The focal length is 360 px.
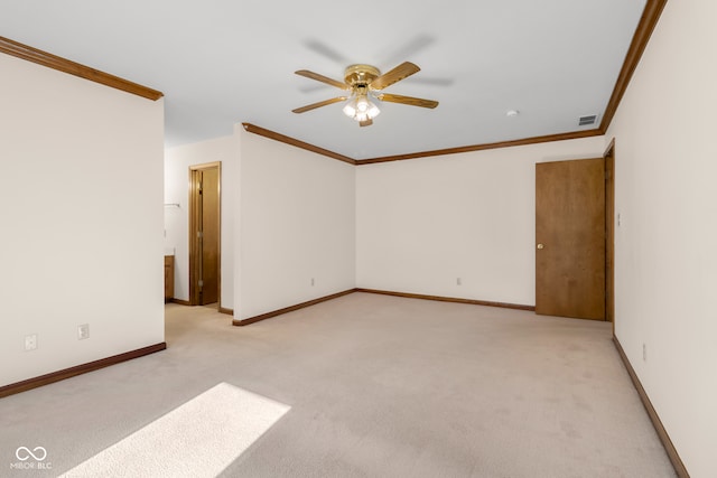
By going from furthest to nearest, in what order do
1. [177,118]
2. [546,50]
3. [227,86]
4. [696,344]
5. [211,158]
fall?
[211,158] → [177,118] → [227,86] → [546,50] → [696,344]

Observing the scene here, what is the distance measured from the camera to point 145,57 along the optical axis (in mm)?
2723

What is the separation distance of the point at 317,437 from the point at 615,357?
283 centimetres

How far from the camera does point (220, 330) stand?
4.12m

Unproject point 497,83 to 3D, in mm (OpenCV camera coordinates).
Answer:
(1242, -1387, 3195)

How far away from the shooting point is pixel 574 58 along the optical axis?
9.00ft

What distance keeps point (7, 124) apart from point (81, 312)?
1.47m

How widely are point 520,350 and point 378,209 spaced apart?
12.0 ft

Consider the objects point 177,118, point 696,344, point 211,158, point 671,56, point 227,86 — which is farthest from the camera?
point 211,158

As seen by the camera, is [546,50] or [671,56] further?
[546,50]

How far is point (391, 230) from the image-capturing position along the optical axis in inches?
250

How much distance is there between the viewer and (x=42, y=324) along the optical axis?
2693 millimetres

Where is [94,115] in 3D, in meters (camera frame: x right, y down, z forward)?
(-2.19, -1.02, 2.98)

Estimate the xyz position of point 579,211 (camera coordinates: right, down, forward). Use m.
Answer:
(2.87, -0.36, 4.65)

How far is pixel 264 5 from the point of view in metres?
2.11

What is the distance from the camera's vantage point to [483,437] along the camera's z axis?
203cm

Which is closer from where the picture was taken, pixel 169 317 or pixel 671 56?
pixel 671 56

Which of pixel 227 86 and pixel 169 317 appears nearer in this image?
pixel 227 86

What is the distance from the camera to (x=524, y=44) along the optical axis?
8.31 ft

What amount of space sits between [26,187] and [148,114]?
1178mm

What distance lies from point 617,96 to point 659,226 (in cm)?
186

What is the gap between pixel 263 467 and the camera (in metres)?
1.77

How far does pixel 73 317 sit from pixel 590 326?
526cm
